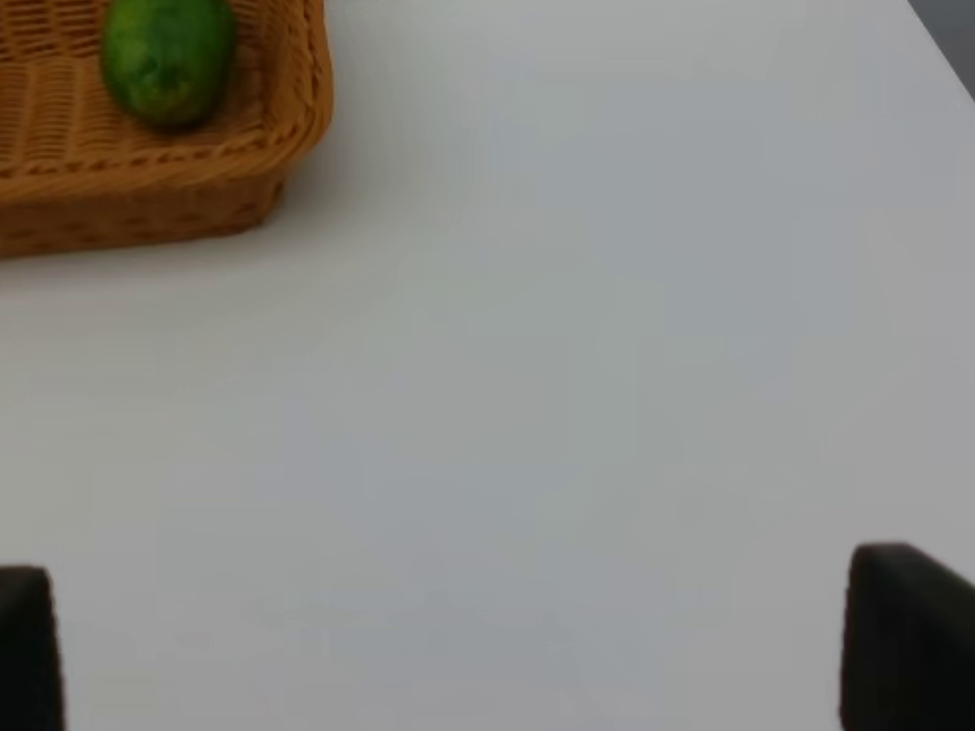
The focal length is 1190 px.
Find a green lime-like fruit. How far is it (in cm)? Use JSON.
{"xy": [167, 44], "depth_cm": 48.9}
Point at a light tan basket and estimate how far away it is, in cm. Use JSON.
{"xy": [36, 215], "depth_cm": 47.3}
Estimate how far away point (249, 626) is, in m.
0.382
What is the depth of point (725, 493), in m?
0.401
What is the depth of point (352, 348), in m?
0.458
